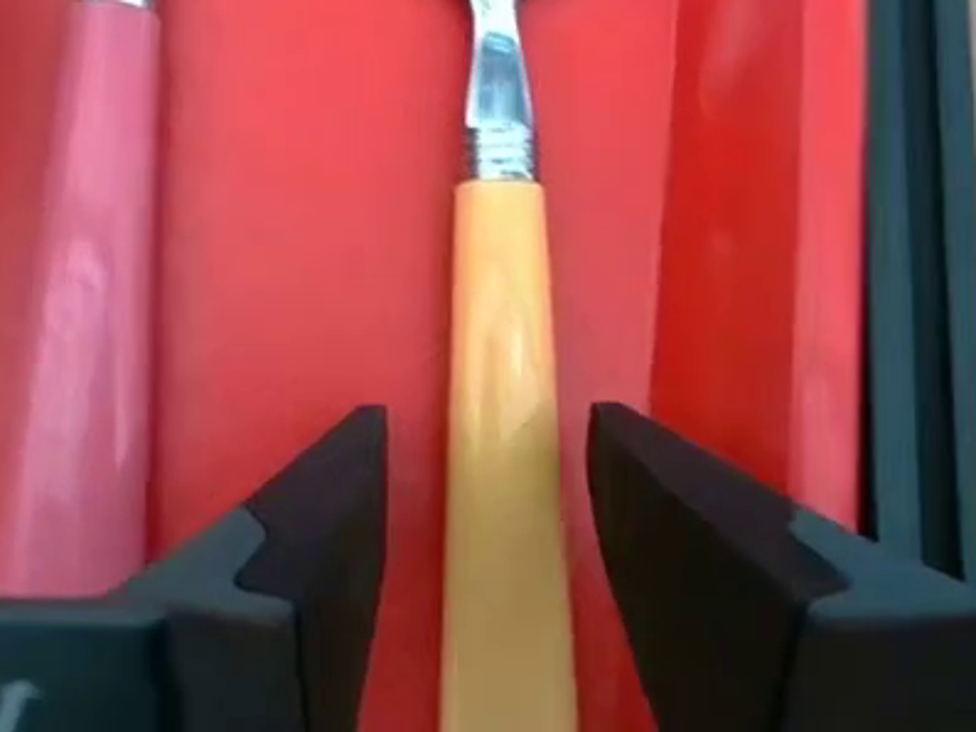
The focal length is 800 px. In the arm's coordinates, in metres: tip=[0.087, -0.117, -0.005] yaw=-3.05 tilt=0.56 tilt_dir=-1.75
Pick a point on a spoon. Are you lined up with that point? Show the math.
Spoon: at (492, 222)
Where the gripper would land: (483, 430)
Gap right in the image ≈ 0.001 m
Gap up in the image ≈ 0.028 m
Image right, in the arm's axes = (cos(yaw), sin(yaw)) = (cos(-3.05), sin(-3.05)) = (-0.996, -0.091)
Image up, in the arm's axes = (-sin(yaw), cos(yaw)) = (0.091, -0.996)
Move = gap right · image right + gap up · image up = 0.001 · (-0.996, -0.091) + 0.028 · (0.091, -0.996) = (0.002, -0.028) m
Target = tip + move = (0.087, -0.117) + (0.002, -0.028) = (0.089, -0.145) m
Distance to move = √(0.002² + (-0.028)²) = 0.028 m
Lined up (within 0.02 m)? 0.028 ≥ 0.02, so no
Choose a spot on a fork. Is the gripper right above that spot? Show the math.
Fork: at (84, 222)
Where the gripper would land: (483, 430)
Gap right in the image ≈ -0.054 m
Gap up in the image ≈ 0.025 m
Image right, in the arm's axes = (cos(yaw), sin(yaw)) = (cos(-3.05), sin(-3.05)) = (-0.996, -0.091)
Image up, in the arm's axes = (-sin(yaw), cos(yaw)) = (0.091, -0.996)
Move = gap right · image right + gap up · image up = -0.054 · (-0.996, -0.091) + 0.025 · (0.091, -0.996) = (0.056, -0.020) m
Target = tip + move = (0.087, -0.117) + (0.056, -0.020) = (0.143, -0.137) m
Distance to move = √(0.056² + (-0.020)²) = 0.059 m
Lined up (within 0.02 m)? 0.059 ≥ 0.02, so no
